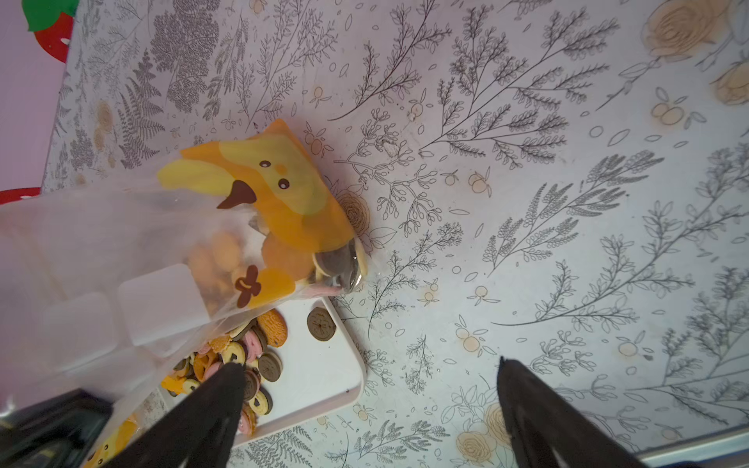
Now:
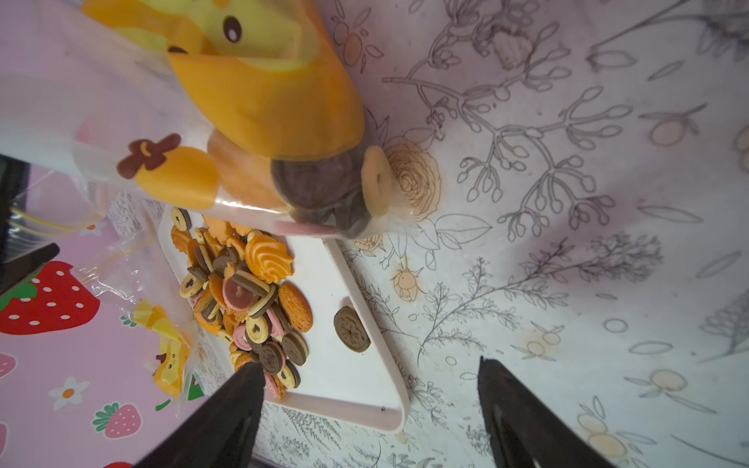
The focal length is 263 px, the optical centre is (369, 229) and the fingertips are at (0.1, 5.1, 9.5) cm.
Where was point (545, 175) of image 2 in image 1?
[414, 202]
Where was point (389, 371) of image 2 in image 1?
[352, 349]
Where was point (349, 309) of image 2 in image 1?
[318, 308]
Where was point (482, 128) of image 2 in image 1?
[384, 182]
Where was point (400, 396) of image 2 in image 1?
[360, 369]
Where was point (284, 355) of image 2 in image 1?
[258, 380]
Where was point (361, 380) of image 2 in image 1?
[327, 370]
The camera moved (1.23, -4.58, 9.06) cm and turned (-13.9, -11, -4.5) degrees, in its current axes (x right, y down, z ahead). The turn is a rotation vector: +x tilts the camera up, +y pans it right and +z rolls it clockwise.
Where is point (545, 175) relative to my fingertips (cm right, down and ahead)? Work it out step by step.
Same point in image 1: (414, 202)
Lens distortion: small
Corrected for the turn = (414, 202) rotated by (13.9, 11, 4.5) degrees = (478, 137)
Disparity in x = 478 - 545 = -67 px
Pixels from centre = 478 - 369 = 109 px
Depth = (focal length · move right - pixels from centre · move ahead) / disparity = (263 · 1.23 - 109 · 9.06) / (-67) = (323.49 - 987.54) / (-67) = -664.05 / (-67) = 9.9 cm
Right of the camera = (x - centre x) · depth / focal length = (545 - 369) · 9.9 / 263 = 6.6 cm
Down from the camera = (y - centre y) · depth / focal length = (175 - 229) · 9.9 / 263 = -2.0 cm
From the fingertips = (right, down, depth) - fingertips = (6.6, -2.0, 9.9) - (0.1, 5.1, 9.5) = (6.5, -7.1, 0.4) cm
Between the fingers? no
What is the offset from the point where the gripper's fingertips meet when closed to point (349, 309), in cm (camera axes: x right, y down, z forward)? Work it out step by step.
Same point in image 1: (318, 308)
Lens distortion: small
Corrected for the turn = (318, 308) rotated by (13.9, 11, 4.5) degrees = (367, 239)
Disparity in y = 239 - 309 = -70 px
Pixels from centre = 239 - 229 = 10 px
Depth = (focal length · move down - pixels from centre · move ahead) / disparity = (263 · (-4.58) - 10 · 9.06) / (-70) = (-1204.54 - 90.6) / (-70) = -1295.14 / (-70) = 18.5 cm
Right of the camera ≈ -1.4 cm
Down from the camera ≈ 5.2 cm
From the fingertips = (right, down, depth) - fingertips = (-1.4, 5.2, 18.5) - (0.1, 5.1, 9.5) = (-1.5, 0.1, 9.0) cm
Between the fingers? no
